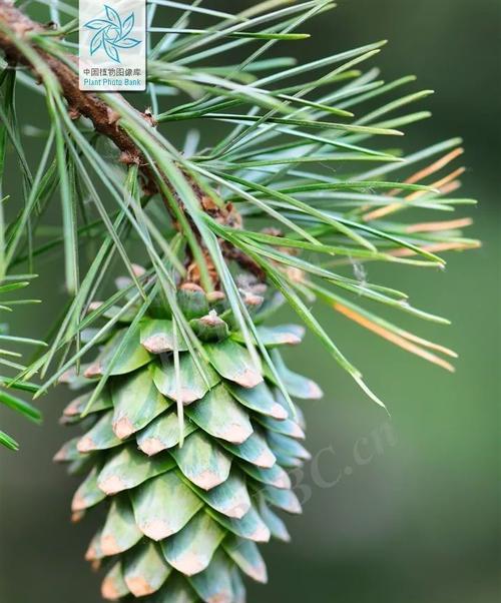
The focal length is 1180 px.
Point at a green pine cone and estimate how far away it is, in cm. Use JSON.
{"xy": [188, 455], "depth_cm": 29.1}
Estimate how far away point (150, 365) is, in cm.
29.8
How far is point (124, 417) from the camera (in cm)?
28.9
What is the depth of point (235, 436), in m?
0.29
